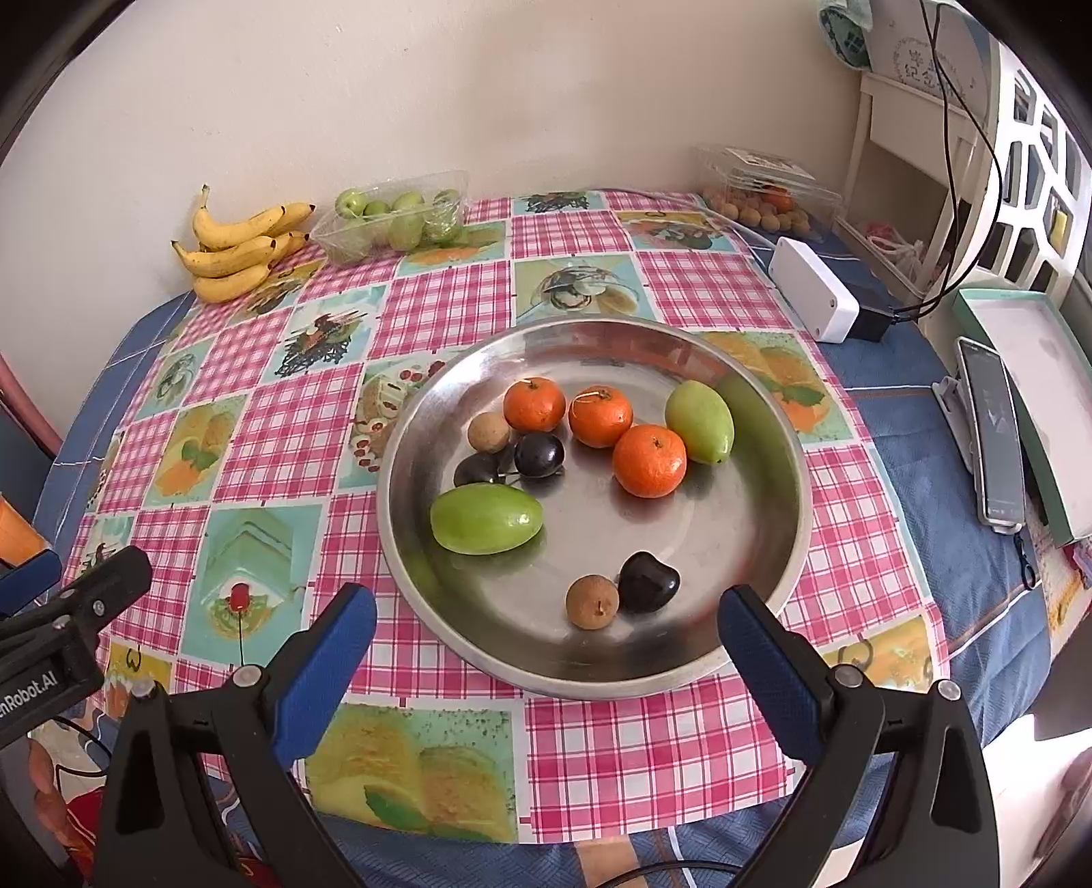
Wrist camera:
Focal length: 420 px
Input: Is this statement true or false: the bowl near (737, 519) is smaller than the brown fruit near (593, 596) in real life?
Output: False
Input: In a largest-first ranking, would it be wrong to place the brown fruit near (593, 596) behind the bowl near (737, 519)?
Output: No
